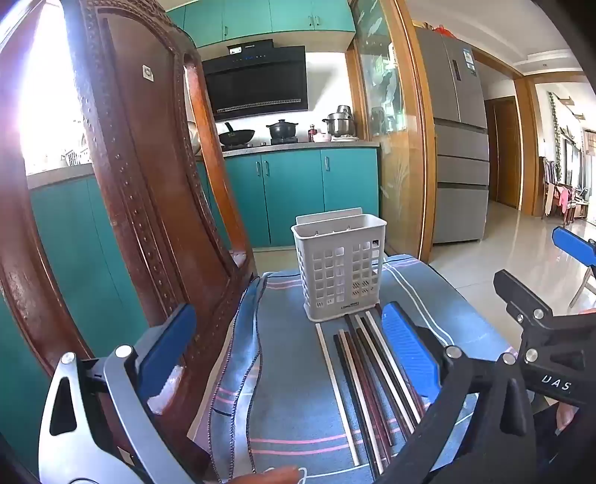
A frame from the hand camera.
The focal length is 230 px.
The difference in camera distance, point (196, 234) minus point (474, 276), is -0.8 metres.
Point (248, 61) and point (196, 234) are 1.8 metres apart.
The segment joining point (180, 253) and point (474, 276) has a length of 1.6 metres.
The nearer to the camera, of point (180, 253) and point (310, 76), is point (180, 253).
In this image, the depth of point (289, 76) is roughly 1.5 metres.
